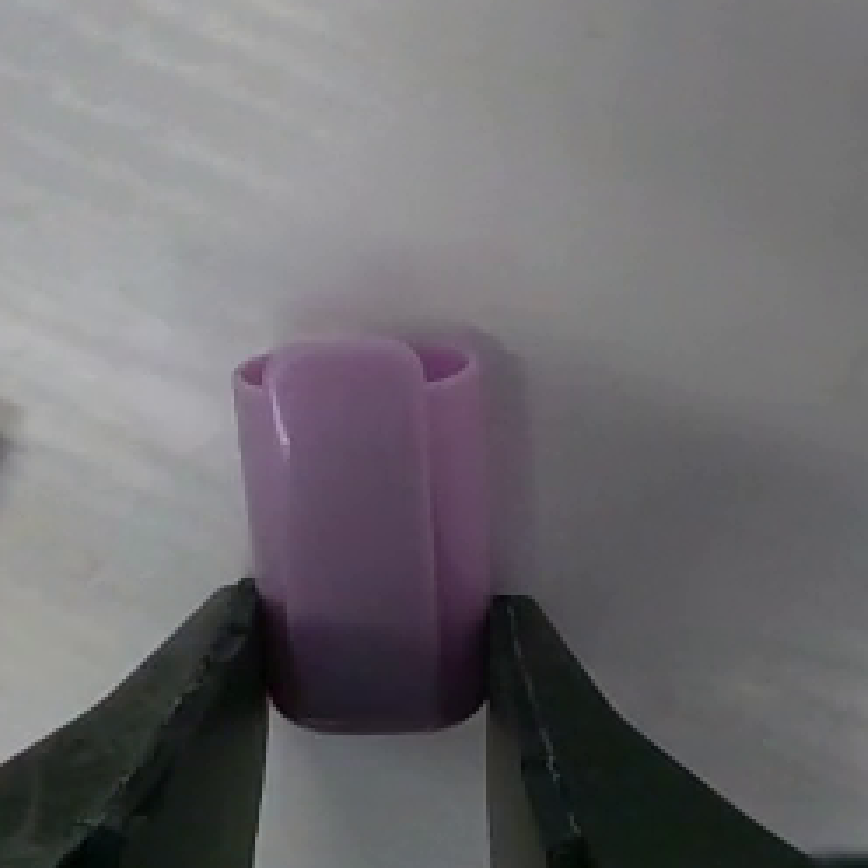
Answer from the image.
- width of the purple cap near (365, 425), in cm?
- 2.4 centimetres
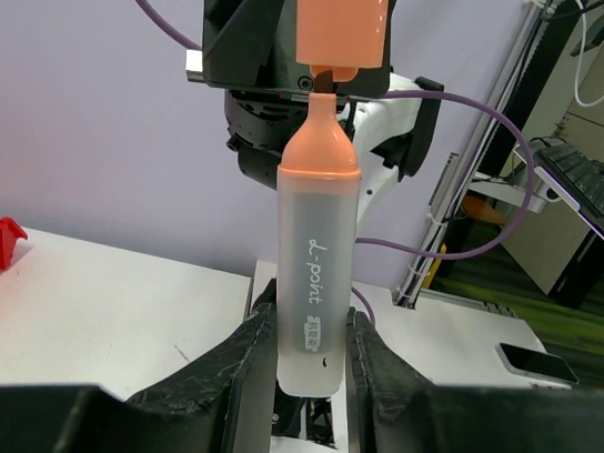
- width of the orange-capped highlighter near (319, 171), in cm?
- 2.2 centimetres
